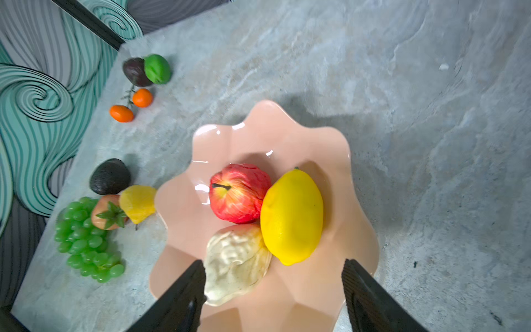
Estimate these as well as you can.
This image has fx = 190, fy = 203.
[INFO] side shift to align with the shallow salmon-pink bowl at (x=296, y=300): right by 2.4 cm
[INFO] range to the apple from gripper tips: 10.6 cm
[INFO] end effector lateral offset to the avocado at (x=109, y=181): left by 29.5 cm
[INFO] Up or down in image to aim the gripper at the shallow salmon-pink bowl: down
